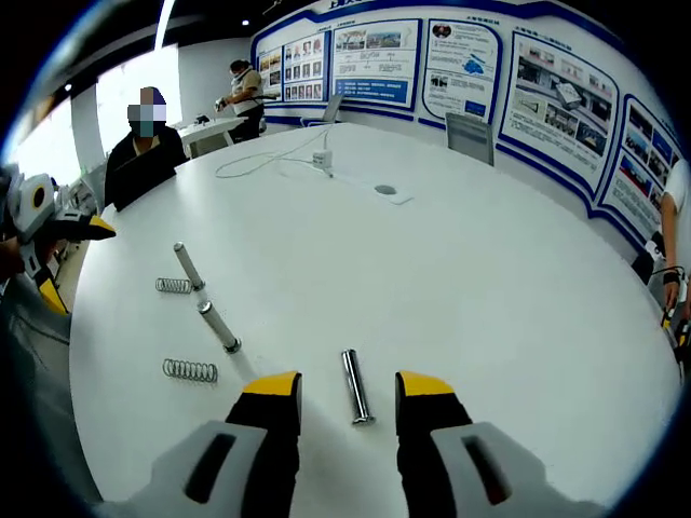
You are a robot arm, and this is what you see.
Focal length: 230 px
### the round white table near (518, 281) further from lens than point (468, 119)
no

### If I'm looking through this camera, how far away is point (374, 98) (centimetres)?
194.5 centimetres

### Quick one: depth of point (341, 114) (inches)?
92.8 inches

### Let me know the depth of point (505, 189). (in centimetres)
50.3 centimetres

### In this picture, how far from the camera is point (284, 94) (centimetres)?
278.0 centimetres

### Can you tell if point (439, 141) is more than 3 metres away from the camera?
no

